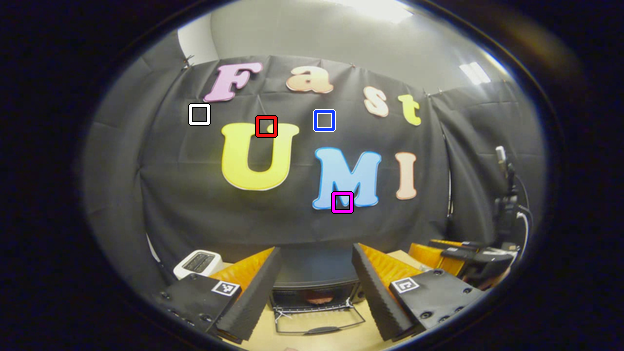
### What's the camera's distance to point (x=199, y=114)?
Approximately 0.578 metres.

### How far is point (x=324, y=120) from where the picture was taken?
Approximately 0.714 metres.

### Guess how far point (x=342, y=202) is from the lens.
Approximately 0.730 metres.

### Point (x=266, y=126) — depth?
Approximately 0.659 metres.

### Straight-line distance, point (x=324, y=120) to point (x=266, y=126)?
Approximately 0.278 metres.

